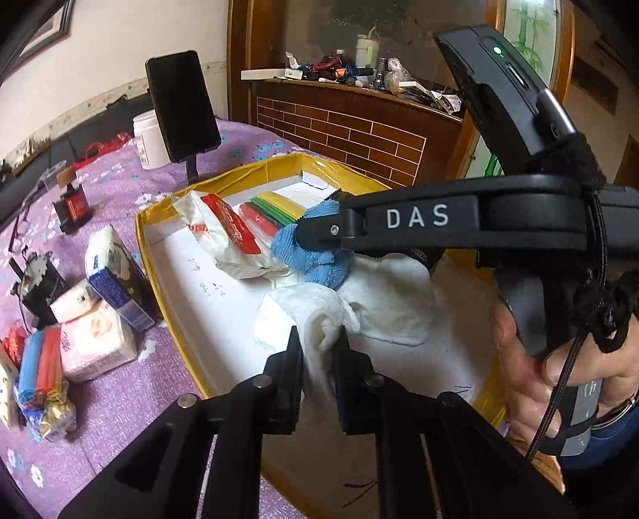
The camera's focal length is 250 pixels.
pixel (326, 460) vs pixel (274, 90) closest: Pixel (326, 460)
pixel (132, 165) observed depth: 0.37 metres
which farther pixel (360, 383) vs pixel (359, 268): Pixel (359, 268)
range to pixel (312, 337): 0.11 metres
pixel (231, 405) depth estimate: 0.06 metres
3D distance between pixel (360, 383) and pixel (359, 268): 0.10 metres
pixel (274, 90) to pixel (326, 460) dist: 1.35 metres
